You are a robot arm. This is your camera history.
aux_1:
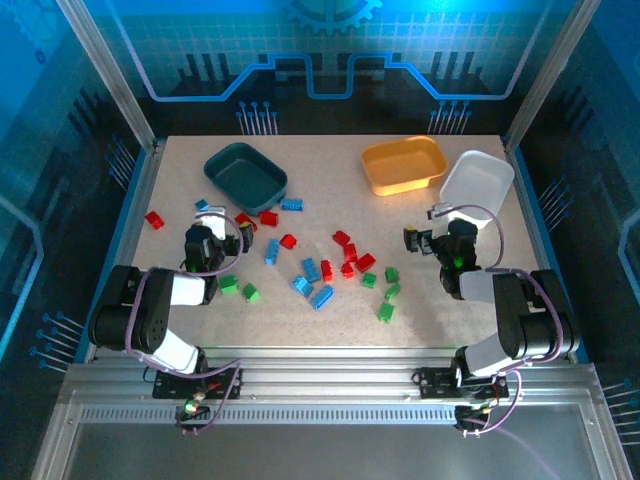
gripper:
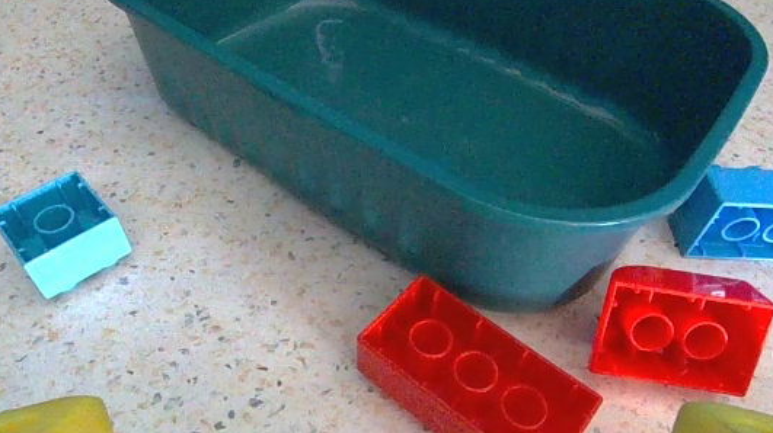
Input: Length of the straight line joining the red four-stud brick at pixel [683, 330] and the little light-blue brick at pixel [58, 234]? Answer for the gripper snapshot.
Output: Approx. 19.8 cm
